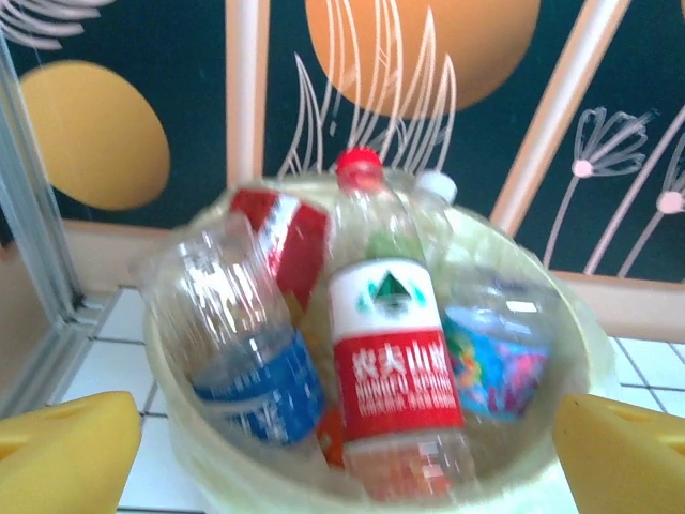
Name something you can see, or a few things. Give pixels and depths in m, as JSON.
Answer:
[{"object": "red-label bottle", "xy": [391, 364], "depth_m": 0.205}, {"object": "white-capped bottle", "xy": [434, 191], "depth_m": 0.334}, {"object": "blue-label bottle", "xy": [252, 359], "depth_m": 0.207}]

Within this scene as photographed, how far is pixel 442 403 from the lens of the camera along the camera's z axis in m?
0.20

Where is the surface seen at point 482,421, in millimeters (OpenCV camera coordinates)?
(85, 97, 251)

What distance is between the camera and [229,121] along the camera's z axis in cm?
47.8

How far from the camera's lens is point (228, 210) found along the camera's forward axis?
0.959 ft

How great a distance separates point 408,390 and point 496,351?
0.08m

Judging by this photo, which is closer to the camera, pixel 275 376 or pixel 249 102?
pixel 275 376

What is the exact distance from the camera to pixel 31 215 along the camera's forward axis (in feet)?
1.67

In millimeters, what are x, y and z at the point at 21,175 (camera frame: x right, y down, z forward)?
(-366, -97, 481)

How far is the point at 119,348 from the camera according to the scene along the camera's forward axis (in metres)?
0.55

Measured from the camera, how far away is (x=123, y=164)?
50.5 cm

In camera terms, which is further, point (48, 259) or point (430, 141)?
point (48, 259)

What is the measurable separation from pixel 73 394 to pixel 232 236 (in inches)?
16.30

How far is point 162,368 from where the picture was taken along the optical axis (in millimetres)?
197

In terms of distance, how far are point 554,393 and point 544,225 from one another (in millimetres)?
398

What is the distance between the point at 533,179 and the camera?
0.54 metres

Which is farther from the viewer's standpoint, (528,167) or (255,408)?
(528,167)

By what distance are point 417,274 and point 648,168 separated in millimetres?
477
